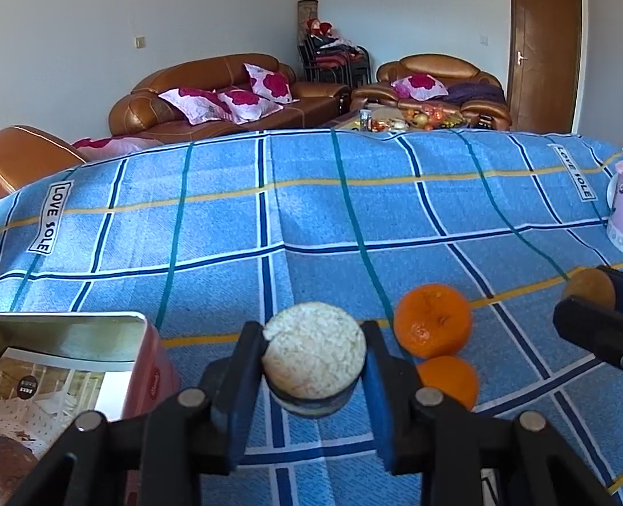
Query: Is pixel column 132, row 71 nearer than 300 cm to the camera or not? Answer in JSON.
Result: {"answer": true}
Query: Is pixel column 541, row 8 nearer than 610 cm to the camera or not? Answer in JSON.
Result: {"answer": true}
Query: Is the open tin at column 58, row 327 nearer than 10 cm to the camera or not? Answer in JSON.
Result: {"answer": false}
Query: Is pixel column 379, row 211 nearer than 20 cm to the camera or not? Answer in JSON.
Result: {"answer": false}
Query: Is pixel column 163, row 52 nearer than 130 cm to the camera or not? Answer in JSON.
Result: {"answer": false}
